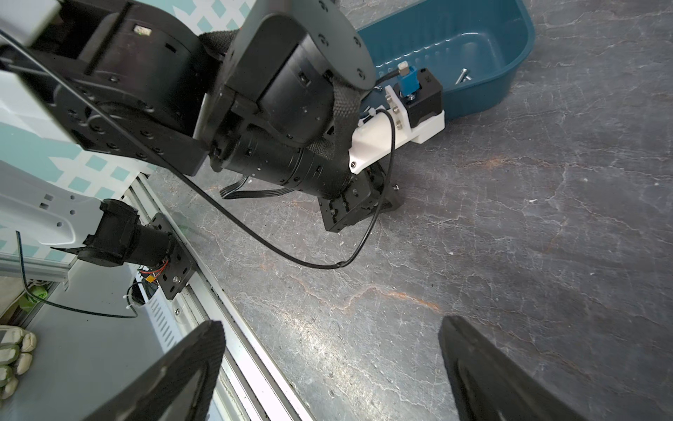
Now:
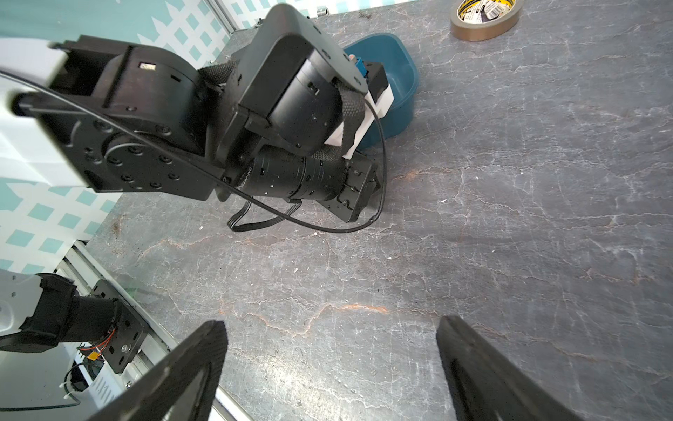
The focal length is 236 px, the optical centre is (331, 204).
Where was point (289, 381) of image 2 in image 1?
[323, 350]
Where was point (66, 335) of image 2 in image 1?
[130, 257]
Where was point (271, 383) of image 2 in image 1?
[305, 347]
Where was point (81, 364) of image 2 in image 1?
[140, 283]
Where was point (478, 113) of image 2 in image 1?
[604, 96]
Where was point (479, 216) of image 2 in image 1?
[579, 228]
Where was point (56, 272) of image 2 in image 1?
[122, 198]
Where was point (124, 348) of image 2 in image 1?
[175, 279]
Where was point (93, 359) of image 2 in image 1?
[150, 281]
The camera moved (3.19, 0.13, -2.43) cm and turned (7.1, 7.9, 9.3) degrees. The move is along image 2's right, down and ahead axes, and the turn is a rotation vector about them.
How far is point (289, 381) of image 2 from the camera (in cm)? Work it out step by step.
In image 1: (323, 350)
Lens distortion: small, but non-square pixels can throw off triangulation
Depth by eye: about 27.4 cm
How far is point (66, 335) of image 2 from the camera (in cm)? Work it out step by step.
In image 1: (130, 257)
Lens distortion: small, but non-square pixels can throw off triangulation
Depth by eye: about 33.8 cm
